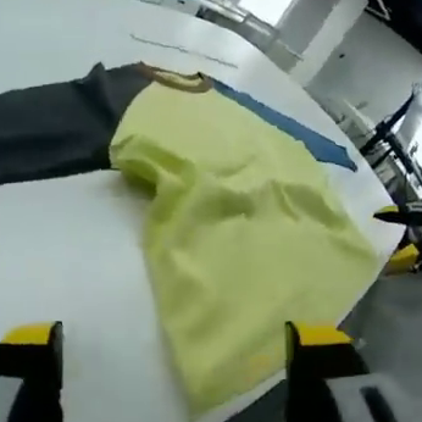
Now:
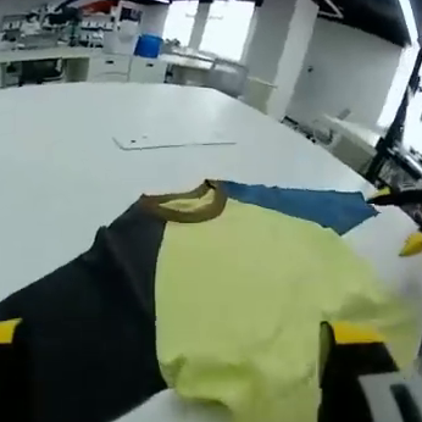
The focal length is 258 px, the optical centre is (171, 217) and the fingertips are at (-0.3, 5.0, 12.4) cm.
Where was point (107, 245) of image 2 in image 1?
[98, 77]
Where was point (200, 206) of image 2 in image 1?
[186, 83]
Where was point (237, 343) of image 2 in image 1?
[184, 157]
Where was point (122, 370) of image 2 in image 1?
[77, 144]
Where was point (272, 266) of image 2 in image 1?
[235, 135]
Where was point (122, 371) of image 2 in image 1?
[77, 144]
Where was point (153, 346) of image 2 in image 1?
[110, 138]
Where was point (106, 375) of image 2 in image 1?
[62, 144]
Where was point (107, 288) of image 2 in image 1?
[88, 98]
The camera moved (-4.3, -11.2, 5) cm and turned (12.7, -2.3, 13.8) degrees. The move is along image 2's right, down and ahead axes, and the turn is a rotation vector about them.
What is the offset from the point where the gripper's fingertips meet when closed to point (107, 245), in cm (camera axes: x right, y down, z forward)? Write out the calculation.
In image 1: (98, 77)
Lens distortion: too large to triangulate
Estimated depth ≈ 26.5 cm
Right of the camera ≈ -6.7 cm
Down from the camera ≈ 3.0 cm
Offset = (right, down, depth) - fingertips = (-6.7, 3.0, 26.5) - (-0.3, 5.0, 12.4) = (-6.4, -2.0, 14.1) cm
Between the fingers? no
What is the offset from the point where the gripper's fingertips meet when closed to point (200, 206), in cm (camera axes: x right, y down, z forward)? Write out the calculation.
In image 1: (186, 83)
Lens distortion: too large to triangulate
Estimated depth ≈ 35.0 cm
Right of the camera = (x - centre x) * depth / focal length = (200 - 171) * 35.0 / 258 = 3.9 cm
Down from the camera = (y - centre y) * depth / focal length = (206 - 217) * 35.0 / 258 = -1.5 cm
Offset = (right, down, depth) - fingertips = (3.9, -1.5, 35.0) - (-0.3, 5.0, 12.4) = (4.2, -6.5, 22.6) cm
Between the fingers? no
